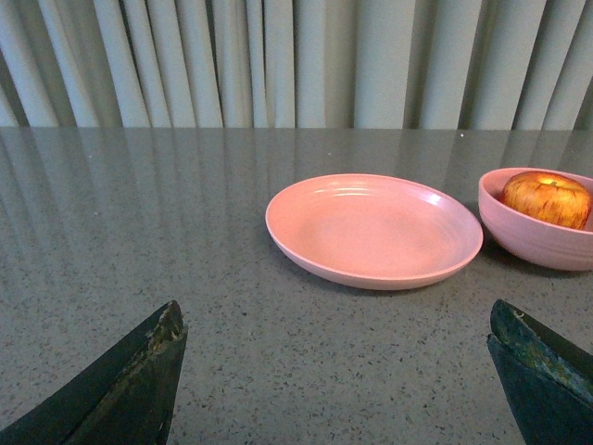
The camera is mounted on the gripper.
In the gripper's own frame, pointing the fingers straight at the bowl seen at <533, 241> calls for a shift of 17.4 cm to the right and 8.1 cm down.
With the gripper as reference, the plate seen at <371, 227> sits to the right.
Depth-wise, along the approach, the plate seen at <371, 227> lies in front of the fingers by 24.2 cm.
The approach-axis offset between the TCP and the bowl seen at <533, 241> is 16.2 cm.
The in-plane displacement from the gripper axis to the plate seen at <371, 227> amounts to 6.6 cm to the right and 11.5 cm down.
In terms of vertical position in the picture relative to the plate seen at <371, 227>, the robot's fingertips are further down.
